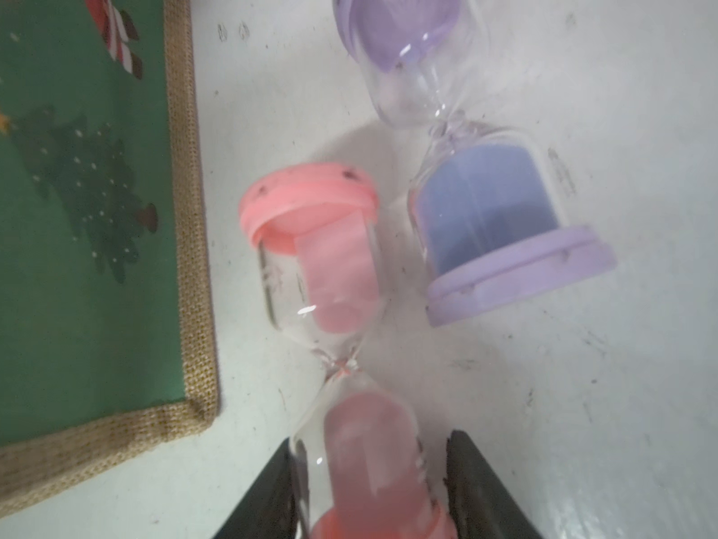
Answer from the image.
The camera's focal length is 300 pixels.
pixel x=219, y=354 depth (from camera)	12.1 centimeters.
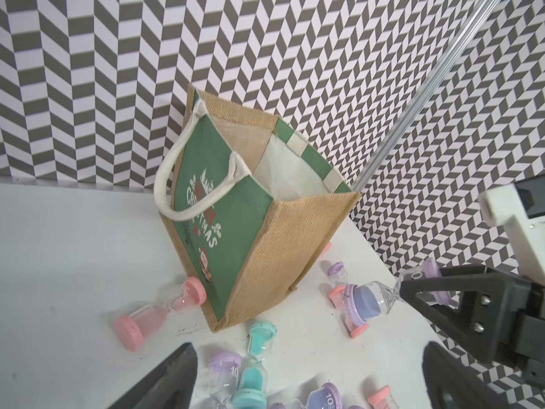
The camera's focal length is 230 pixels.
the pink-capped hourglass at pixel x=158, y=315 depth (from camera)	30.7 centimeters.
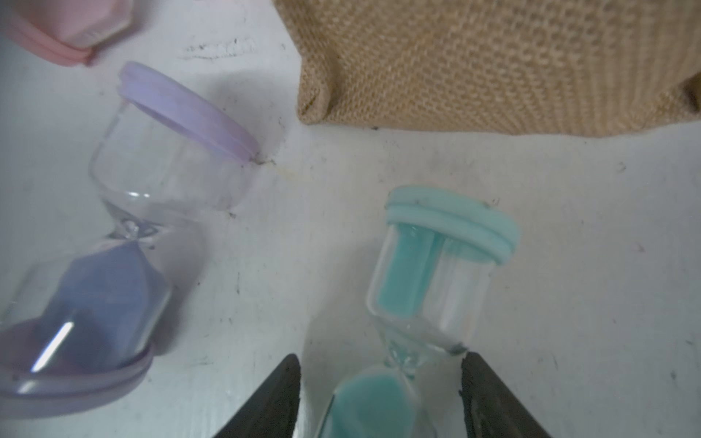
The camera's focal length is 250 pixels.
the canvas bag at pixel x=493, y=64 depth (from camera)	7.2 centimeters.
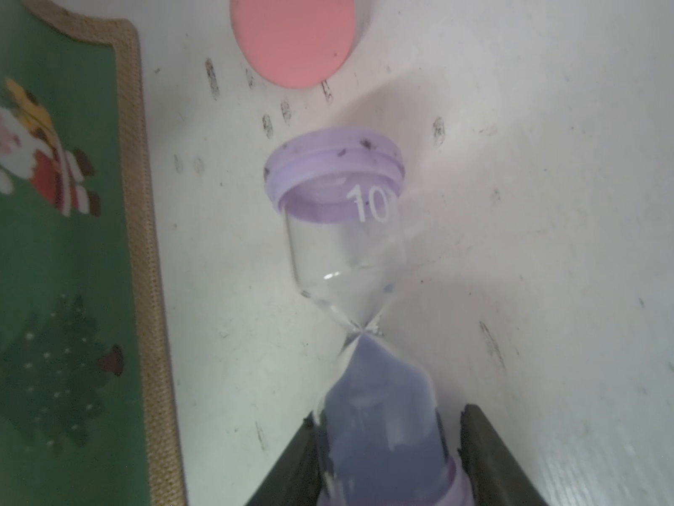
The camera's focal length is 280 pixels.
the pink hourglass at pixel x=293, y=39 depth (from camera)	10.9 centimeters.
